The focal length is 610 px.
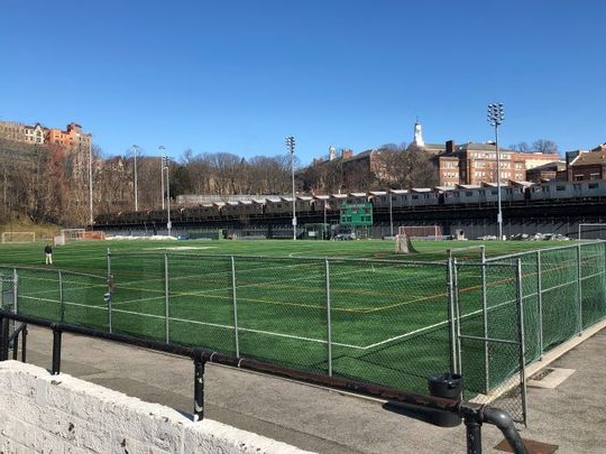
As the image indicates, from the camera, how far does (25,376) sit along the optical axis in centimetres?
600

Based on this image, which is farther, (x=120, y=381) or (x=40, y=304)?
(x=40, y=304)

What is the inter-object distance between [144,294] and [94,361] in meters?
10.1

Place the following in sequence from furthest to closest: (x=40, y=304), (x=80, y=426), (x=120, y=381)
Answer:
(x=40, y=304)
(x=120, y=381)
(x=80, y=426)

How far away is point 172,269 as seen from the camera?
24.3m

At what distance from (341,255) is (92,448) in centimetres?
3746

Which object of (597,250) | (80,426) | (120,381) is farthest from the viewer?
(597,250)

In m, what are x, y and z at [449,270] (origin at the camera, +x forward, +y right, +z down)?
(8.01, 1.93, 0.58)

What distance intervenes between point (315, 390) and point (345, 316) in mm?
7004

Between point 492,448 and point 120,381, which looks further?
point 120,381

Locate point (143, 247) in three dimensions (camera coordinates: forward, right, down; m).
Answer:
(62.03, -16.26, 2.06)

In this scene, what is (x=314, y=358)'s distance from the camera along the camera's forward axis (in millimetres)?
11170

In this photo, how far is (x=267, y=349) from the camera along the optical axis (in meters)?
12.0

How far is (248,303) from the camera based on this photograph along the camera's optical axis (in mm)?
18219

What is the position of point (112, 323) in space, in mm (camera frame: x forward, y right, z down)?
(14981, -4670, 2371)

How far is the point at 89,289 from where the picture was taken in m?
21.8

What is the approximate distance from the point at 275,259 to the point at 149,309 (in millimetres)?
8086

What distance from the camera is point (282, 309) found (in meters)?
16.9

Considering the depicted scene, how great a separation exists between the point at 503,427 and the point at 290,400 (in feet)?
18.6

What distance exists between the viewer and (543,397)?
8.31 meters

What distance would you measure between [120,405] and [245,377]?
484 centimetres

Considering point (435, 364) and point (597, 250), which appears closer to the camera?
point (435, 364)

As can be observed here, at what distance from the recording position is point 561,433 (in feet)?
22.6
